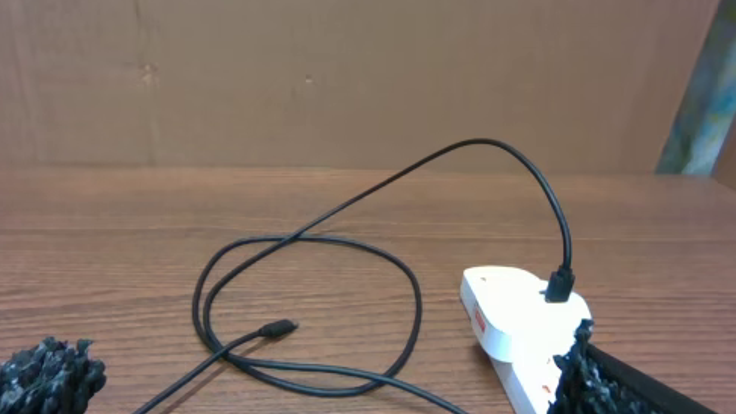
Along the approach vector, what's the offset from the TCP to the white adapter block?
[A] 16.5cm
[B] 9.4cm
[A]
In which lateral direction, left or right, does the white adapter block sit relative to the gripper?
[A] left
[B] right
[B]
